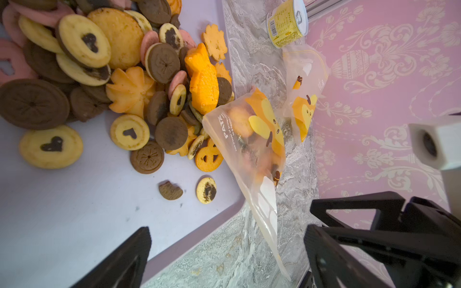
Operator: I'm aiming for the yellow can at (287, 23): left or right from here?
A) right
B) left
Robot: A
Operator: What vertical offset, in the gripper frame, lies between the yellow can at (287, 23) and the gripper's approach axis?
A) up: 14cm
B) down: 14cm
Robot: A
Operator: Exercise: find the lateral displacement from the fingertips to the bag at (251, 139).
A) right: 3cm
B) left: 3cm
Robot: A
Operator: How much farther forward along the gripper's axis is the bag at (251, 139) than the fingertips?
A) 1cm
B) 6cm
C) 12cm
D) 3cm
Robot: C
Operator: What's the range from the camera to the yellow can at (287, 23)?
A) 23cm
B) 33cm
Robot: B
